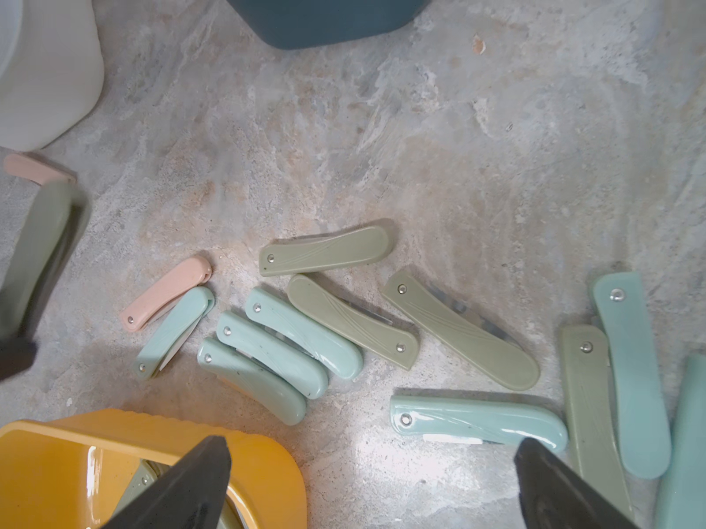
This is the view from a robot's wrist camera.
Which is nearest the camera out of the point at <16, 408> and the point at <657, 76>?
That would be the point at <657, 76>.
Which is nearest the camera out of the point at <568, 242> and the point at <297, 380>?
That would be the point at <568, 242>.
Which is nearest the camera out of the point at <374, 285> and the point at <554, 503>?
That would be the point at <554, 503>.
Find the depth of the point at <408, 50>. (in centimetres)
It's about 20.7 centimeters away.
